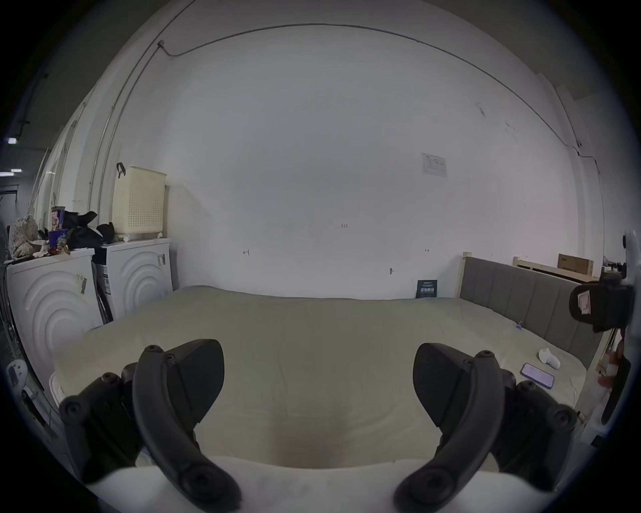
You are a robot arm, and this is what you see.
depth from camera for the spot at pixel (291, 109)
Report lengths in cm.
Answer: approximately 108.4 centimeters
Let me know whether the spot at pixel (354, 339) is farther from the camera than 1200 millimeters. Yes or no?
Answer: no
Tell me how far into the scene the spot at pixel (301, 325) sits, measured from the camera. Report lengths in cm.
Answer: approximately 79.4 centimeters
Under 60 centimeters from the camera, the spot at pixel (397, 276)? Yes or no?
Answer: no
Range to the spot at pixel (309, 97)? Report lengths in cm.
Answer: approximately 106.8 centimeters
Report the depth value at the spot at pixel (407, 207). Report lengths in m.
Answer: approximately 1.169 meters
